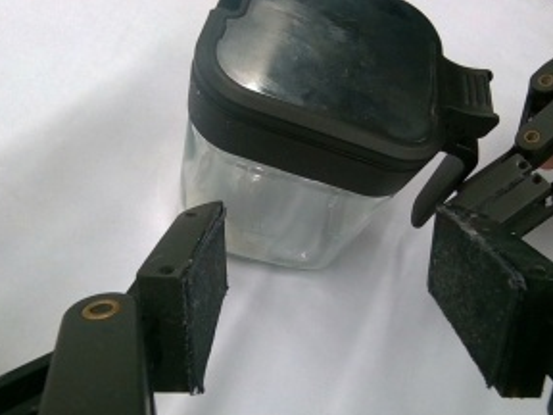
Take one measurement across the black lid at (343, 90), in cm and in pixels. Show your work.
Actual span ≈ 7.8 cm
Endpoints: (193, 67), (445, 106)
Span in the image = √((445 - 193)² + (106 - 67)²) = 255 px
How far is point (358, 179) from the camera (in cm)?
12.7
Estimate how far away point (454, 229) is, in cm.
9.4
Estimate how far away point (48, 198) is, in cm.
16.7
